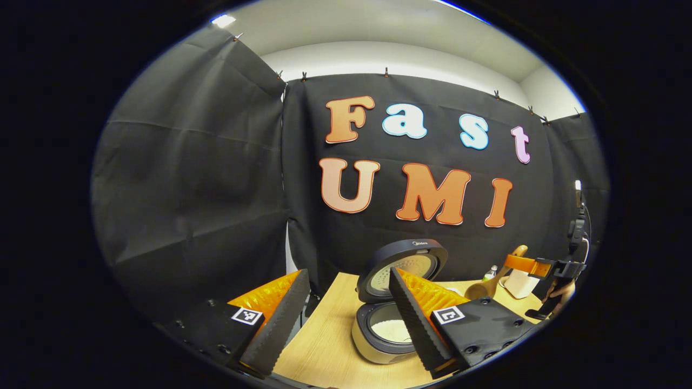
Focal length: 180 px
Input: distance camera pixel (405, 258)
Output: Around 365 mm
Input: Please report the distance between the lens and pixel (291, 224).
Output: Around 1029 mm
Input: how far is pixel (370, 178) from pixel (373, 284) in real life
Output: Around 607 mm
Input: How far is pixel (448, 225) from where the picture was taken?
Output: Around 783 mm
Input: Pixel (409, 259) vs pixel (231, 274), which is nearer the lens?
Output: Pixel (409, 259)
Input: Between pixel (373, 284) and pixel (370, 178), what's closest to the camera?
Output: Pixel (373, 284)
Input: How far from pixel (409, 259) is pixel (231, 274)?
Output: Around 698 mm
